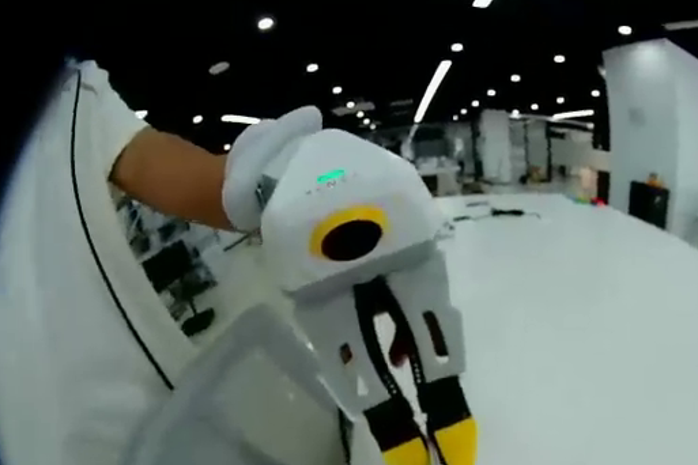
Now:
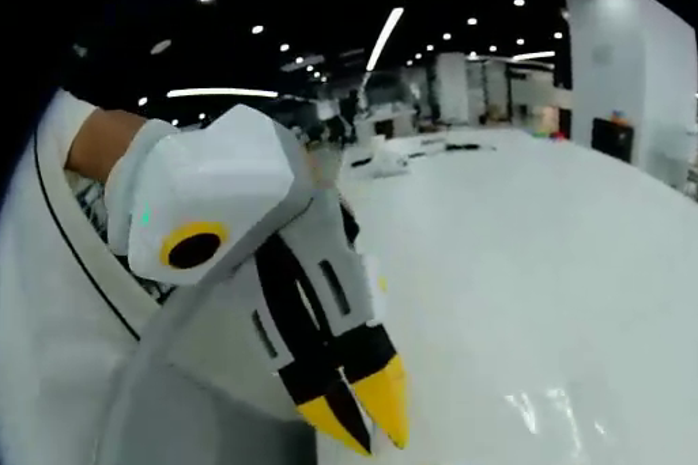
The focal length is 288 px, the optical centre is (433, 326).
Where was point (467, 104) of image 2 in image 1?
[509, 163]
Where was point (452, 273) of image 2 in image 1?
[493, 354]
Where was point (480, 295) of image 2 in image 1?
[521, 380]
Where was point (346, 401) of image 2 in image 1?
moved
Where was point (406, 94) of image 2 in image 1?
[451, 149]
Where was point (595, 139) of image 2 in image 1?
[632, 203]
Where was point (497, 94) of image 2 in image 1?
[537, 154]
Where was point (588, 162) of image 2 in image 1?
[624, 228]
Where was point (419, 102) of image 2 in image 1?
[464, 159]
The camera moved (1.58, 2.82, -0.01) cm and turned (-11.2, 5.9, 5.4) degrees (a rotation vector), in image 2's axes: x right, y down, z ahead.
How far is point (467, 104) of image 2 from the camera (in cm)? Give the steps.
Same point in image 1: (509, 163)
Lens distortion: too large to triangulate
Estimated depth ≈ 369.0 cm
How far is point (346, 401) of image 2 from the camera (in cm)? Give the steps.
Same point in image 1: it moved, so can't triangulate
Estimated depth ≈ 16.5 cm
